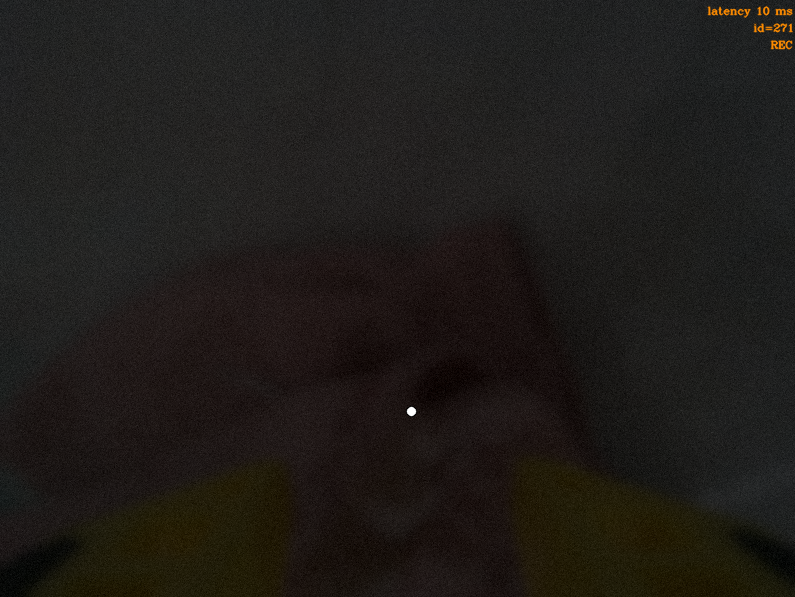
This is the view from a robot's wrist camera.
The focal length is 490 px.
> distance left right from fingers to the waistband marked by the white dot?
4 millimeters right.
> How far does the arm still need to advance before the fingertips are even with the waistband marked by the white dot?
46 millimeters.
